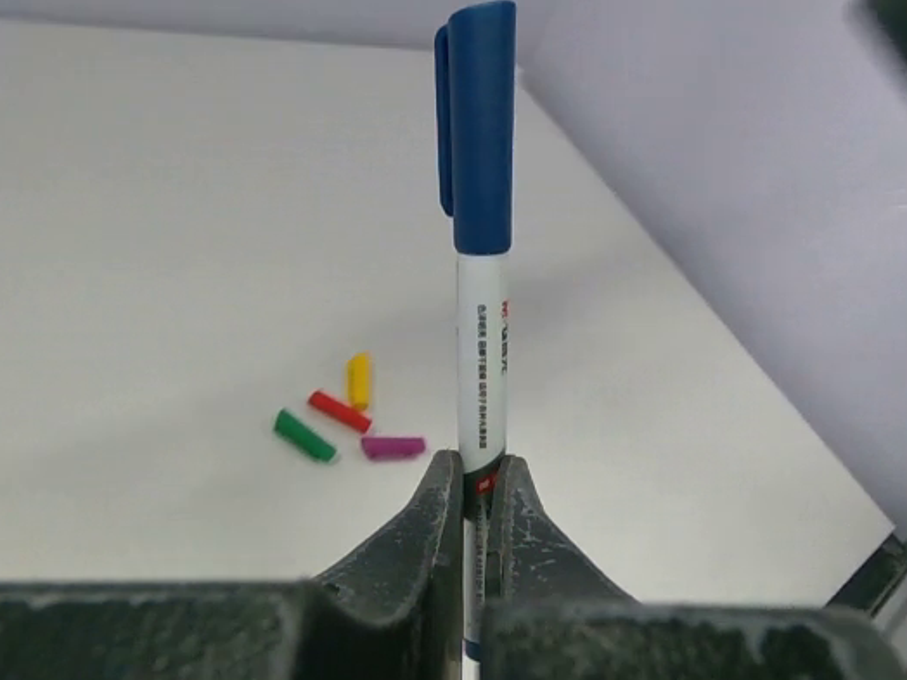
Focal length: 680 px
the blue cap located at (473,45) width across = 14 millimetres.
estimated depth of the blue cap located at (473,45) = 111 millimetres.
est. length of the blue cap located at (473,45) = 40 millimetres.
